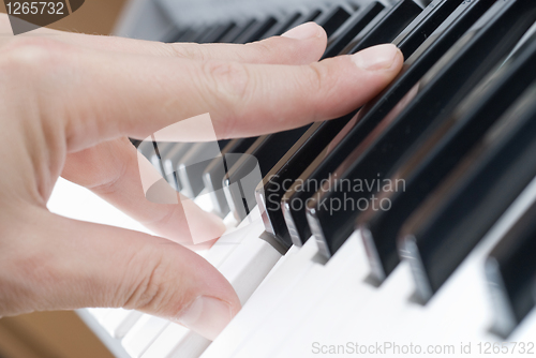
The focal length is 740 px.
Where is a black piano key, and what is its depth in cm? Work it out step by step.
Pixel: (292, 173)
Edge pixels: (265, 227), (351, 114)
Size in pixels = √((351 - 265)² + (227 - 114)²) = 142 px
True size ≈ 4.0 cm
Distance from the camera = focal length · true size / size in pixels = 740 · 4.0 / 142 = 20.8 cm
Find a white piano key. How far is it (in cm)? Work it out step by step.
Pixel: (249, 266)
Edge pixels: (234, 287), (266, 242)
Size in pixels = √((266 - 234)² + (287 - 242)²) = 55 px
True size ≈ 1.6 cm
Distance from the camera = focal length · true size / size in pixels = 740 · 1.6 / 55 = 21.5 cm
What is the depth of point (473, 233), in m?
0.158
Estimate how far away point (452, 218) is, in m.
0.158
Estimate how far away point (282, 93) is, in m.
0.203
